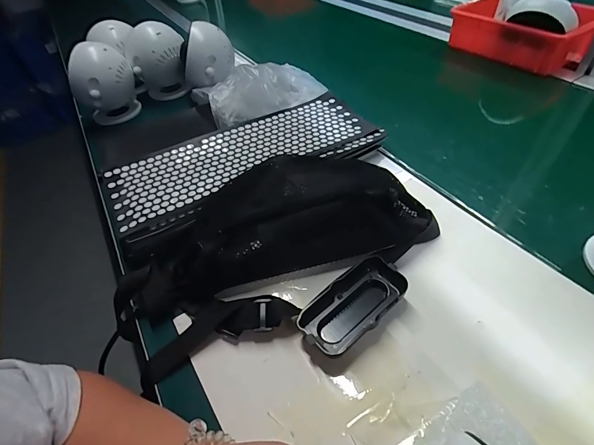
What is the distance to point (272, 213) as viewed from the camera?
1.082 ft

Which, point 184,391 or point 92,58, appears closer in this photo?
point 184,391

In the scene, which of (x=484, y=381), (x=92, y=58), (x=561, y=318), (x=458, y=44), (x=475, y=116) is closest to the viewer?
(x=484, y=381)

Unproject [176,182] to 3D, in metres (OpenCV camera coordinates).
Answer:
(-0.159, -0.053, 0.432)

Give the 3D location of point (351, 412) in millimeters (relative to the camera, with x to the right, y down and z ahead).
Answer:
(45, 156, 273)

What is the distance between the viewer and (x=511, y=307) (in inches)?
12.76

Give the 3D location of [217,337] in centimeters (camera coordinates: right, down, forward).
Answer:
(-7.8, 11.3, 32.5)

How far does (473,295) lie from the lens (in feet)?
1.09

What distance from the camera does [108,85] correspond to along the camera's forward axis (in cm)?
58.9

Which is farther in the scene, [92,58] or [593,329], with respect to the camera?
[92,58]

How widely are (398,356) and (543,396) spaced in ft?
0.38

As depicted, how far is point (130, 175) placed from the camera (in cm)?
44.4

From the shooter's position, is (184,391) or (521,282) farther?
(521,282)

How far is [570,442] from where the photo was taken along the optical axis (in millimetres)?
248

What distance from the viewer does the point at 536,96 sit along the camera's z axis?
2.280 ft

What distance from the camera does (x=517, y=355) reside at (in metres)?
0.29

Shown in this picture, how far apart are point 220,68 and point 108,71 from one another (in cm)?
19.3

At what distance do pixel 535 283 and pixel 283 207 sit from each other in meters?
0.27

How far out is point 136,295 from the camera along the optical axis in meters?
0.35

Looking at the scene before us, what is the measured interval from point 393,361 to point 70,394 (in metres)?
0.27

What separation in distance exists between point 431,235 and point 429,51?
0.79 metres

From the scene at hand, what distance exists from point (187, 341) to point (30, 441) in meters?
0.13

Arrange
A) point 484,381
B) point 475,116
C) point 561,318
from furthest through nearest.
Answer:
point 475,116
point 561,318
point 484,381
